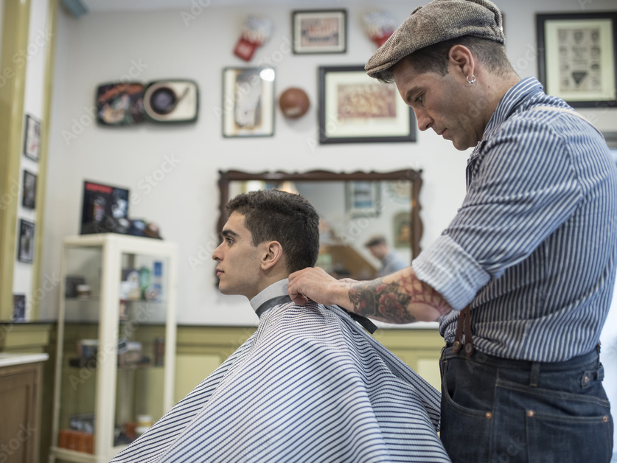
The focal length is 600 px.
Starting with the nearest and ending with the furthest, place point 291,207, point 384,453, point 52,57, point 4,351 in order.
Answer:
point 384,453 → point 291,207 → point 4,351 → point 52,57

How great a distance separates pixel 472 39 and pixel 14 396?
242 cm

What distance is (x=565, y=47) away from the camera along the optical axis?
393 cm

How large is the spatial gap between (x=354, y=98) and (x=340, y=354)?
116 inches

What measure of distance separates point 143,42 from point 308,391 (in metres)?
3.56

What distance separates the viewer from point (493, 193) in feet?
3.33

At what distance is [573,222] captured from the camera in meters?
1.05

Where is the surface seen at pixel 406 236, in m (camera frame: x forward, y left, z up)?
(3.84, -0.63, -0.03)

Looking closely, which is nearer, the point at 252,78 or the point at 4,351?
the point at 4,351

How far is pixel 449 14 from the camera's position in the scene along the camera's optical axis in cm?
117

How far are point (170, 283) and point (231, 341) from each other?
545 mm

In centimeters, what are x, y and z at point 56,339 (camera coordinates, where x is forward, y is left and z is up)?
(371, 158, -68)

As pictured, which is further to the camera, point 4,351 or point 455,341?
point 4,351

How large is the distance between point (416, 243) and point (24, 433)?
2.42m

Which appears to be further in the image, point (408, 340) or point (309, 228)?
point (408, 340)

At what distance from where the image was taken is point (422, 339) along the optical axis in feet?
12.4

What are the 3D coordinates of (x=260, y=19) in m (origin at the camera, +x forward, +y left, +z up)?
(4.02, 0.32, 1.43)

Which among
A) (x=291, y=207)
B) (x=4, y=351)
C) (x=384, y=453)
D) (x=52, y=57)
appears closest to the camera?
(x=384, y=453)

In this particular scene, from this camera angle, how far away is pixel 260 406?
118 centimetres

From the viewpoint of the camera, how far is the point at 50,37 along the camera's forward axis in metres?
3.71

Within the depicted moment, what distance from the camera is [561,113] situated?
42.5 inches

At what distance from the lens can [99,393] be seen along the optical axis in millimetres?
3360

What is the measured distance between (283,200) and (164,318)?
88.5 inches
